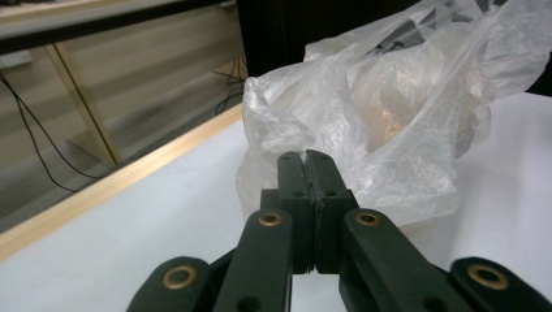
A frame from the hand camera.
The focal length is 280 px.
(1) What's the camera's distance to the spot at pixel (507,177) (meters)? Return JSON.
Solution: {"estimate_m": 0.348}
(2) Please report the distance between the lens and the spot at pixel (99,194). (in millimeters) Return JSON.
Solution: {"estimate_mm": 373}
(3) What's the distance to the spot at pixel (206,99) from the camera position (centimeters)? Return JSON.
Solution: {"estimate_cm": 207.3}
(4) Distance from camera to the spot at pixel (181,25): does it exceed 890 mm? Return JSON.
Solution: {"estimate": true}
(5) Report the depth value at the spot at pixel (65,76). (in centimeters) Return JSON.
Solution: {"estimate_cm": 116.3}
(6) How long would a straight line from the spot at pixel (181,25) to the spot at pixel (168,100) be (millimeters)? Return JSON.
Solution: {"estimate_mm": 624}
